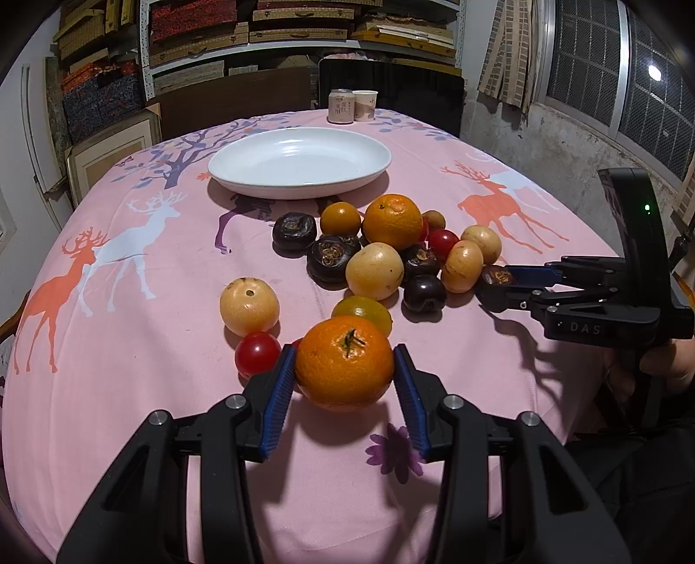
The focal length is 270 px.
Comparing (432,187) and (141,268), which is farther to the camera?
(432,187)

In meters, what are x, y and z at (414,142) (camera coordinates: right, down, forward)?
(0.147, -0.297, 0.485)

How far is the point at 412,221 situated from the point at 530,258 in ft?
0.568

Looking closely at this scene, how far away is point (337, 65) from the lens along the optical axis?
1042mm

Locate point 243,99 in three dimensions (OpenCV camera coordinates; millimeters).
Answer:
(-522, -972, 1072)

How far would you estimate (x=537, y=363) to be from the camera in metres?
0.159

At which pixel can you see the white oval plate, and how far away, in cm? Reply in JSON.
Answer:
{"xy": [300, 162], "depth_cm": 37.0}

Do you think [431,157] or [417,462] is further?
[431,157]

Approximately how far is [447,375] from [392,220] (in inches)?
4.53

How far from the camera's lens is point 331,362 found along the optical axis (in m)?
0.103

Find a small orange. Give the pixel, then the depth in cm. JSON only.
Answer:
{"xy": [345, 362], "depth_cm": 10.2}

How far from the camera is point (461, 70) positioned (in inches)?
49.12

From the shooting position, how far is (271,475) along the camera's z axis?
0.109 m

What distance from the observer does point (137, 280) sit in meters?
0.200

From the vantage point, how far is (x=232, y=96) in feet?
3.404

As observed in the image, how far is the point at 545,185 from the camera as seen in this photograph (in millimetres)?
1146

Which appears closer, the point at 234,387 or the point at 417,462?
the point at 417,462

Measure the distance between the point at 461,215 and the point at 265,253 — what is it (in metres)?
0.231

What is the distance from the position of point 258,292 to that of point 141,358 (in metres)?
0.105
